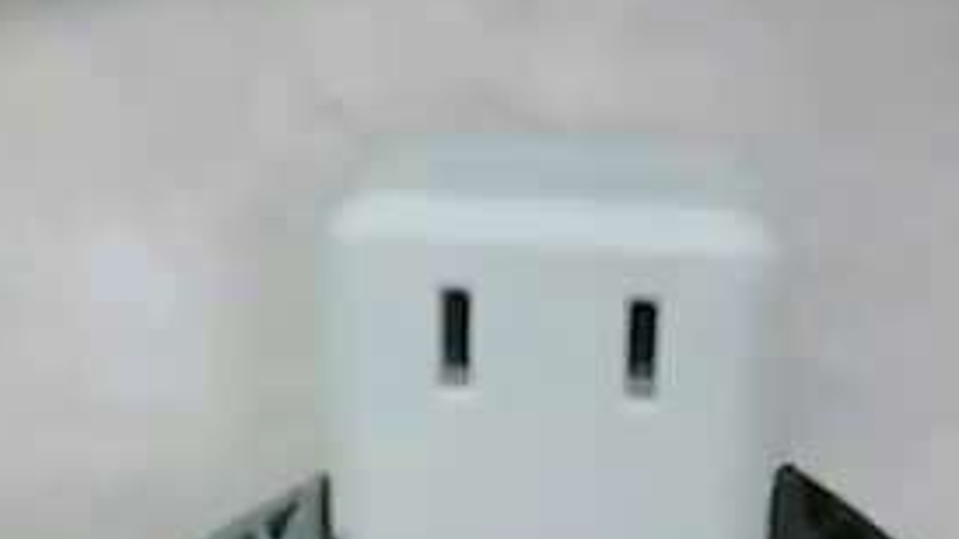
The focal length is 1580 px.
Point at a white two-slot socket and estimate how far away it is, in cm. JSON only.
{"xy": [547, 306], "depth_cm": 10.6}
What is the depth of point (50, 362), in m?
0.14
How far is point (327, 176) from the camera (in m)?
0.13
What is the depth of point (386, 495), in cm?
11.0
